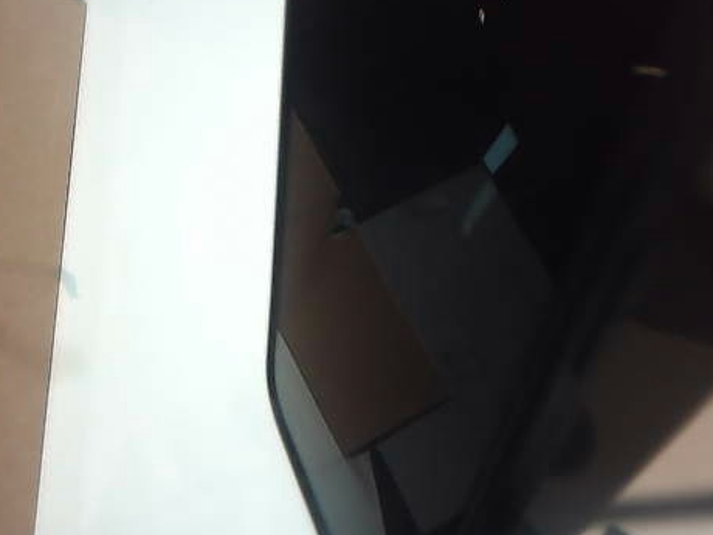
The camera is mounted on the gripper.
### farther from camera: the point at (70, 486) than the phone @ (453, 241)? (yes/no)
Yes.

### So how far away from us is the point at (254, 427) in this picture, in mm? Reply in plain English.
In camera coordinates, the point at (254, 427) has a depth of 203 millimetres.

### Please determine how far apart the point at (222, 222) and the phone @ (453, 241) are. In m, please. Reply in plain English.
From the point at (222, 222) to the phone @ (453, 241) it is 0.110 metres.

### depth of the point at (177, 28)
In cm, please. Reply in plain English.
Looking through the camera, the point at (177, 28) is about 30.0 centimetres away.

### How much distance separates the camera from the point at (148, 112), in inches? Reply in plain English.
Relative to the camera, the point at (148, 112) sits at a depth of 12.3 inches.

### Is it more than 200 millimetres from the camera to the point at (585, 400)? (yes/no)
No.

